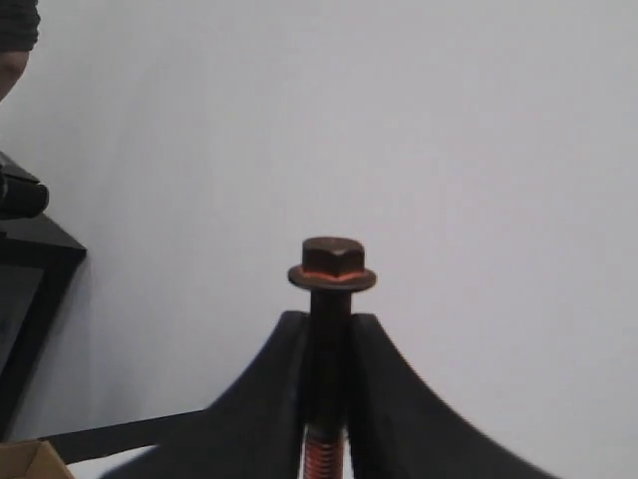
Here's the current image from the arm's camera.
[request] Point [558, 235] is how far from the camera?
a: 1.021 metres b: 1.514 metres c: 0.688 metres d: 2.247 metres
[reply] c
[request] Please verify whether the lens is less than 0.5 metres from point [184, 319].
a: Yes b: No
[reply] b
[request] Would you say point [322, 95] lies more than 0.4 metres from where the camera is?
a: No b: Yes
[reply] b
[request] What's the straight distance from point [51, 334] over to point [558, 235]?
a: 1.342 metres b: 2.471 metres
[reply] a
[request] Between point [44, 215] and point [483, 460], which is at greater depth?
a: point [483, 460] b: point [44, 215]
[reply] b
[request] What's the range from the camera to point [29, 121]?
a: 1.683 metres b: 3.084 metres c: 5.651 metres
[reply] a
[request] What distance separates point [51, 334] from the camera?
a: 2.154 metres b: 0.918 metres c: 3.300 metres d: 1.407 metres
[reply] d
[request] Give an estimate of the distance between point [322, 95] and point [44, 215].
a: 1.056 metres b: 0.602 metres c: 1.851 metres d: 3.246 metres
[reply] a
